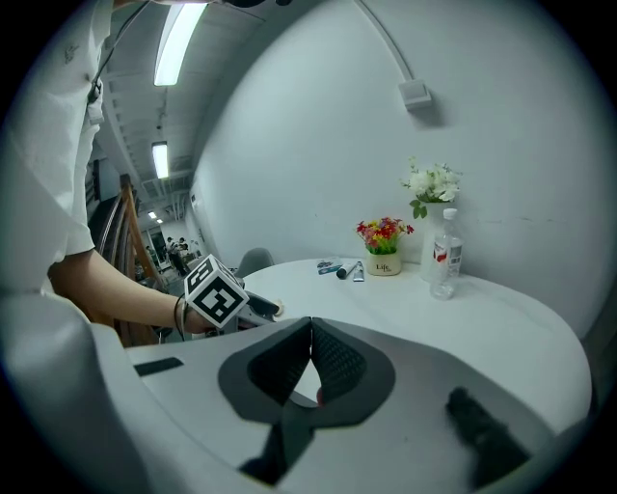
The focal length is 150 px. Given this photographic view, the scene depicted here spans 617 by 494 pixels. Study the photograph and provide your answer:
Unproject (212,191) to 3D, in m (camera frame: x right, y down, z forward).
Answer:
(-1.352, -0.728, 1.648)

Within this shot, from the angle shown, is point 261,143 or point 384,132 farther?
point 261,143

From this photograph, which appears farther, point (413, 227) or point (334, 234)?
point (334, 234)

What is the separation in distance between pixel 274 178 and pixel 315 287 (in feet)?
2.228

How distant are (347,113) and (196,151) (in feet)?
8.827

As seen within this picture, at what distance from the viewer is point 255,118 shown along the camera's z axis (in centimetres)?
73.5

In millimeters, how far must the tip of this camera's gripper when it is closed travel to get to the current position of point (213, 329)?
190

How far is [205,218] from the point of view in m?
2.279

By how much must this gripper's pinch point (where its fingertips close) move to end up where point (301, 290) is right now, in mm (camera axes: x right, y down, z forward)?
(-38, 109, 403)

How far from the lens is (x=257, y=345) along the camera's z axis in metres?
0.063

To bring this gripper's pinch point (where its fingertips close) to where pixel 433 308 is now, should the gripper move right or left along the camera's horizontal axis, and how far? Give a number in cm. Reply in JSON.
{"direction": "right", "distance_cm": 30.5}

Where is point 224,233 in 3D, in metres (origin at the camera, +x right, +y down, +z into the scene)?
(-1.209, -0.163, 1.778)

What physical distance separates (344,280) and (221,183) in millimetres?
1643

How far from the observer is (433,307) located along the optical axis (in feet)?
0.948

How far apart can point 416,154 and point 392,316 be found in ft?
1.608

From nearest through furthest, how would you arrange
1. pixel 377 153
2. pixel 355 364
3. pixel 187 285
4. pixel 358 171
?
pixel 355 364
pixel 187 285
pixel 377 153
pixel 358 171

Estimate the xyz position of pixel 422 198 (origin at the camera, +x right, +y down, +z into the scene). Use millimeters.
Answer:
(297, -130, 333)

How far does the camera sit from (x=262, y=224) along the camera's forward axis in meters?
1.060

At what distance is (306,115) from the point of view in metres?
0.540

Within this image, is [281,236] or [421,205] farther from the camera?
[281,236]

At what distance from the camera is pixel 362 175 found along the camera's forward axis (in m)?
0.508

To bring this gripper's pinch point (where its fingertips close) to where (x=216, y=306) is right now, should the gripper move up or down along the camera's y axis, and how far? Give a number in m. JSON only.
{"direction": "down", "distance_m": 0.030}

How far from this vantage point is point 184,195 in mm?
3019

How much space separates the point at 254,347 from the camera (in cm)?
6.0

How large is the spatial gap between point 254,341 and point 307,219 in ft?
2.380

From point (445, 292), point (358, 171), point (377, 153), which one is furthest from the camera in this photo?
point (358, 171)

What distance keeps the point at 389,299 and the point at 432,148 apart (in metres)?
0.483
